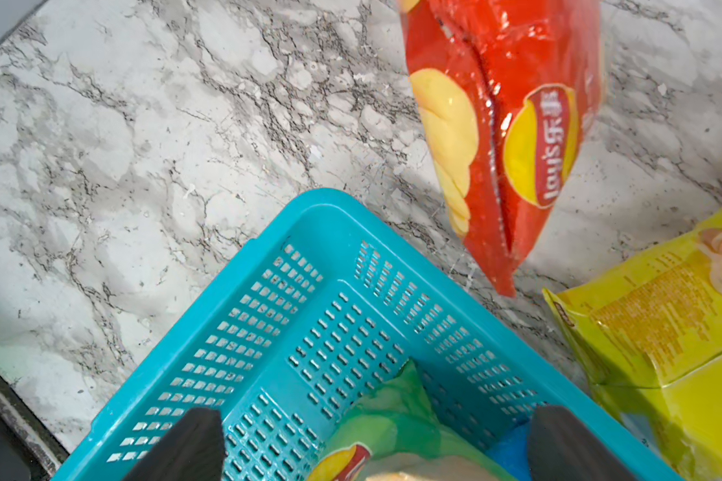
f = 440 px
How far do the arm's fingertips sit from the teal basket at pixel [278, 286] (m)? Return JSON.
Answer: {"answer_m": 0.232}
